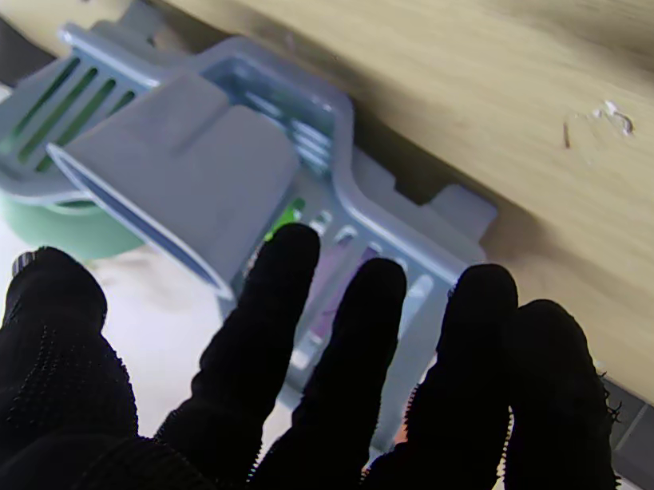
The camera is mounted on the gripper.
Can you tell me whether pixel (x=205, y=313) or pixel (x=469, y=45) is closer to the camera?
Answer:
pixel (x=469, y=45)
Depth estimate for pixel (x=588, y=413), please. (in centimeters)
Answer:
9.3
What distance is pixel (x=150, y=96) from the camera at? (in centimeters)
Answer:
27.1
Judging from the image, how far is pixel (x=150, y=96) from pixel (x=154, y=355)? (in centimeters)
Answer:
59.6
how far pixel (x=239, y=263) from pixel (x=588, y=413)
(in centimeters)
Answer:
20.8
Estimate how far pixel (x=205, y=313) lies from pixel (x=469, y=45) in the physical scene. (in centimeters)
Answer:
65.5
